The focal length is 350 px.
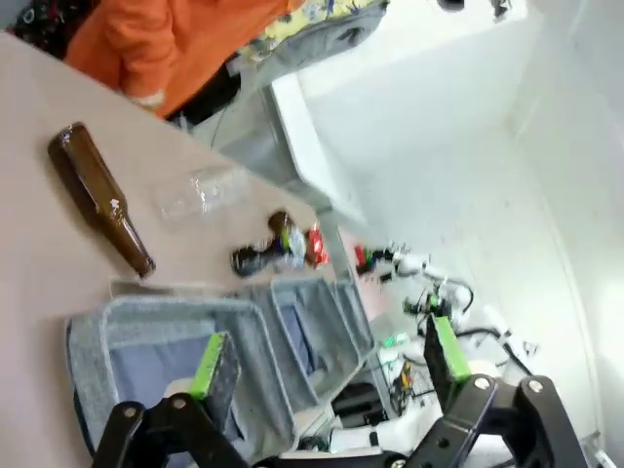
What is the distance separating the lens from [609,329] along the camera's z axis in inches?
93.01

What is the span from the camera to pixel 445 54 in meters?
2.132

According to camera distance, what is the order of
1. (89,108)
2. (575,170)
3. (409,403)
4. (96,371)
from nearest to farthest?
(96,371), (89,108), (409,403), (575,170)

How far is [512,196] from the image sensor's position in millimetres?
3189

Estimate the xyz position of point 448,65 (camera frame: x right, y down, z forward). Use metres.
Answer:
(0.996, -1.283, 2.269)

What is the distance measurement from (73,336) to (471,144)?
3.828 m

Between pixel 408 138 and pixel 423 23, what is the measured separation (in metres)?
1.410

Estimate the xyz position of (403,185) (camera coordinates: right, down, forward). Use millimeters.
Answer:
(953, -570, 3636)

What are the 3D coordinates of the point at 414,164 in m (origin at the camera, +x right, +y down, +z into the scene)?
(1.083, -0.801, 3.609)

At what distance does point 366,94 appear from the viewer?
7.789 feet

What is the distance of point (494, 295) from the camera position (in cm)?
313.5

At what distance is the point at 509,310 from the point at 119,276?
349.3 centimetres

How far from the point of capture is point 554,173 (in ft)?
9.042

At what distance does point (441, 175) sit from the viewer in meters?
3.494

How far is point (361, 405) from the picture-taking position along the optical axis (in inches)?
88.85

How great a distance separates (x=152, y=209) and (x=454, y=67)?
256.3 centimetres

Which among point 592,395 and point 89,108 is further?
point 592,395

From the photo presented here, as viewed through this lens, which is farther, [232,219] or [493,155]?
[493,155]

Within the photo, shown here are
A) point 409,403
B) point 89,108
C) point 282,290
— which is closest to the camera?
point 89,108

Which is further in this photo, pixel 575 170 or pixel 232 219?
pixel 575 170

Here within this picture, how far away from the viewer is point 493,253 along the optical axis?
319.6 centimetres

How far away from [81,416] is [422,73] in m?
2.663

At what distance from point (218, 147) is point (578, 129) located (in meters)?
2.744
